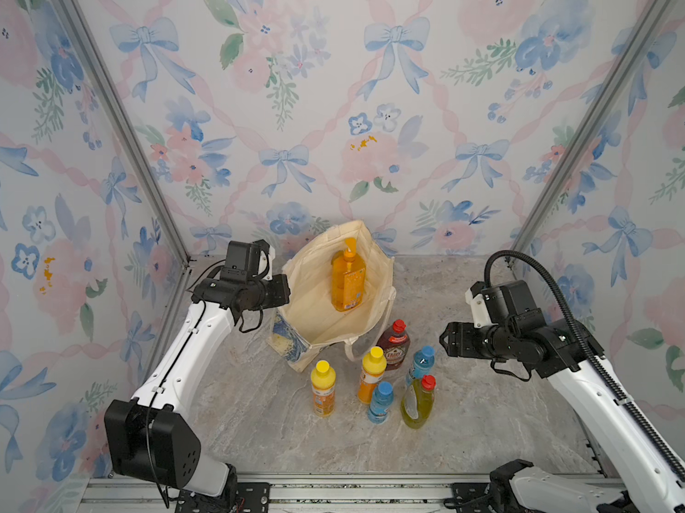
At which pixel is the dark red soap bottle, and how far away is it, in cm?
(394, 342), 85.5 cm
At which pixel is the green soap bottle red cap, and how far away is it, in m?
(416, 404), 0.784 m
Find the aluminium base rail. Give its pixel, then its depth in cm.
(310, 512), 74.8 cm
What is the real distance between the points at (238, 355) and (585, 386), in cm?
81.1
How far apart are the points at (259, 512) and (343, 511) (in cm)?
18.2
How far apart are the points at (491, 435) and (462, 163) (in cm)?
74.6
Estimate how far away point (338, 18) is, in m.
0.75
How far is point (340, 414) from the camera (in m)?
0.89
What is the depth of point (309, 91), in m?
0.85
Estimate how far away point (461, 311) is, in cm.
109.2
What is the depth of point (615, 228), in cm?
83.2
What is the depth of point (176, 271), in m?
1.23
